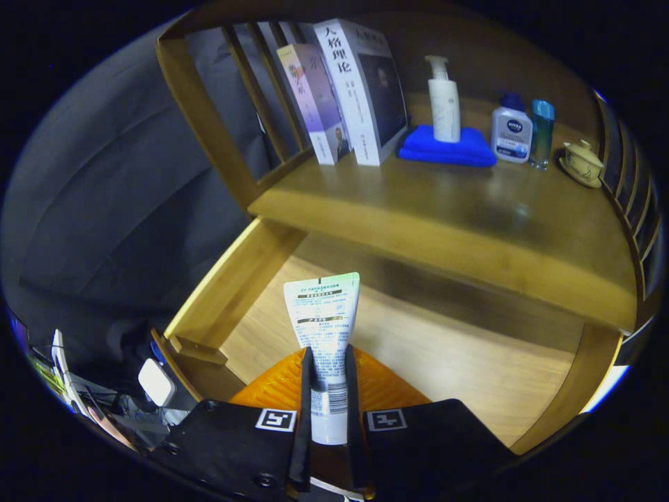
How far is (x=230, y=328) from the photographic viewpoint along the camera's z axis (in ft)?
0.950

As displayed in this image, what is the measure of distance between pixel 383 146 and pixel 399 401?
31.7 cm

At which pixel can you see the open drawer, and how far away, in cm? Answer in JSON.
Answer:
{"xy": [440, 348], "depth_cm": 21.4}

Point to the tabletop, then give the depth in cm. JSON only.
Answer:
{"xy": [440, 209], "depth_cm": 21.1}

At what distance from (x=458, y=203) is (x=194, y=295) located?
12.72 inches

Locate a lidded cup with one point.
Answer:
(582, 162)

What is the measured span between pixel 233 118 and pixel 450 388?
93.8 centimetres

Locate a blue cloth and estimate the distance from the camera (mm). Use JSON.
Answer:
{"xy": [447, 148], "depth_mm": 260}

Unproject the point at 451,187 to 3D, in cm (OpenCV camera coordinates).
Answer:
(13.5, -8.5, 22.9)

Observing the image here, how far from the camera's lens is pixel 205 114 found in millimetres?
185

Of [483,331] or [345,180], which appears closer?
[483,331]

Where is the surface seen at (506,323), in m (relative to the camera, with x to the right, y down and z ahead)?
(0.208, 0.098, 0.204)

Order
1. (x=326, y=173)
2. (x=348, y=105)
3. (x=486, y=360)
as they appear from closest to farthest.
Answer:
(x=486, y=360) < (x=348, y=105) < (x=326, y=173)

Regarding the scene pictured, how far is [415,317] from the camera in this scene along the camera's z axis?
24.9 centimetres

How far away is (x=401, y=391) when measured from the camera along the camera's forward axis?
7.8 cm

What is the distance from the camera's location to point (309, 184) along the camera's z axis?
11.69 inches

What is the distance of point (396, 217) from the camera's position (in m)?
0.217

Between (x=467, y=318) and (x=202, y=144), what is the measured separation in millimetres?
390

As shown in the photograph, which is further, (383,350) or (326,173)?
(326,173)

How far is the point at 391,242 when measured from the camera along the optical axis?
0.198m

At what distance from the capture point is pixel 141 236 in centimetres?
56.2

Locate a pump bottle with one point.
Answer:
(444, 97)
